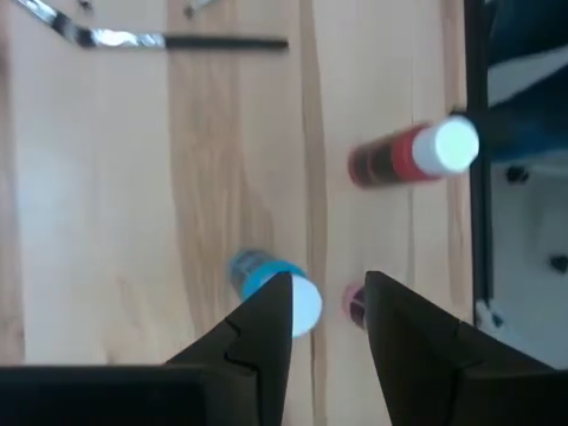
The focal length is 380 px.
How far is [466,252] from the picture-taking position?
0.307 metres

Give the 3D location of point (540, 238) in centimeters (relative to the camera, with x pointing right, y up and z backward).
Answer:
(91.2, -9.1, -131.4)

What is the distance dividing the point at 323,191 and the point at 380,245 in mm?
61

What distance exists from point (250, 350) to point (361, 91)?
0.258 m

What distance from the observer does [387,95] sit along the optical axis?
0.950 ft

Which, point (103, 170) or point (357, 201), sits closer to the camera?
point (103, 170)

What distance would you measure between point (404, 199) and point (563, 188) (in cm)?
140.0

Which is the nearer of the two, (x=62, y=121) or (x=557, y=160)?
(x=62, y=121)

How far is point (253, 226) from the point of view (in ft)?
0.868

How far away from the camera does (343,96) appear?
281 mm

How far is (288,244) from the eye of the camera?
0.270m

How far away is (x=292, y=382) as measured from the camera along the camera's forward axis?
271 mm

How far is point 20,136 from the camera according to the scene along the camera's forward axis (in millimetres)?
231

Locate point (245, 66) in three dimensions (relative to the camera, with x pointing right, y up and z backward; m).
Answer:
(-0.026, 0.099, -0.263)

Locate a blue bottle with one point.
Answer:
[263, 278]

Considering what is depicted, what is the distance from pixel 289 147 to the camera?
10.65 inches

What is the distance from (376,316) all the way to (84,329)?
21.1 cm

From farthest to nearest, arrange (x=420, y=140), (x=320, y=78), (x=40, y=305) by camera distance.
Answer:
(x=320, y=78)
(x=40, y=305)
(x=420, y=140)
